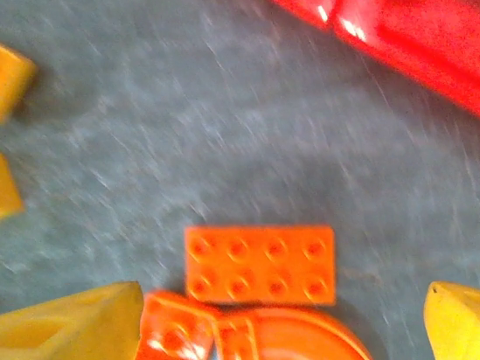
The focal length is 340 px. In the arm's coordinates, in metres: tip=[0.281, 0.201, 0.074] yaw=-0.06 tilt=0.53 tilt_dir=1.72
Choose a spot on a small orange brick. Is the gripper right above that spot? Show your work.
Small orange brick: pixel (176, 340)
Spot straight below the gripper: (298, 263)
Error right in the image ~ -0.051 m
Error up in the image ~ -0.033 m
Image right, in the arm's axes = (cos(yaw), sin(yaw)) = (cos(-0.06), sin(-0.06)) = (0.998, -0.060)
Image up, in the arm's axes = (-sin(yaw), cos(yaw)) = (0.060, 0.998)
Move = error right * image right + error up * image up = -0.051 * (0.998, -0.060) + (-0.033) * (0.060, 0.998) = (-0.053, -0.030) m
New position = tip + move = (0.281, 0.201) + (-0.053, -0.030) = (0.228, 0.171) m
Distance to move = sqrt((-0.053)**2 + (-0.030)**2) = 0.061 m
Lined up (within 0.02 m)? 0.061 >= 0.02, so no
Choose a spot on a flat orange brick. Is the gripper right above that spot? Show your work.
Flat orange brick: pixel (260, 265)
Spot straight below the gripper: (298, 263)
Error right in the image ~ -0.016 m
Error up in the image ~ -0.001 m
Image right, in the arm's axes = (cos(yaw), sin(yaw)) = (cos(-0.06), sin(-0.06)) = (0.998, -0.060)
Image up, in the arm's axes = (-sin(yaw), cos(yaw)) = (0.060, 0.998)
Move = error right * image right + error up * image up = -0.016 * (0.998, -0.060) + (-0.001) * (0.060, 0.998) = (-0.016, 0.000) m
New position = tip + move = (0.281, 0.201) + (-0.016, 0.000) = (0.265, 0.201) m
Distance to move = sqrt((-0.016)**2 + 0.000**2) = 0.016 m
Lined up (within 0.02 m)? 0.016 < 0.02, so yes
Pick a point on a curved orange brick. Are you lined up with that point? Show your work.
Curved orange brick: pixel (302, 348)
Spot straight below the gripper: (298, 263)
Error right in the image ~ 0.002 m
Error up in the image ~ -0.034 m
Image right, in the arm's axes = (cos(yaw), sin(yaw)) = (cos(-0.06), sin(-0.06)) = (0.998, -0.060)
Image up, in the arm's axes = (-sin(yaw), cos(yaw)) = (0.060, 0.998)
Move = error right * image right + error up * image up = 0.002 * (0.998, -0.060) + (-0.034) * (0.060, 0.998) = (0.000, -0.034) m
New position = tip + move = (0.281, 0.201) + (0.000, -0.034) = (0.281, 0.167) m
Distance to move = sqrt(0.000**2 + (-0.034)**2) = 0.034 m
Lined up (within 0.02 m)? 0.034 >= 0.02, so no
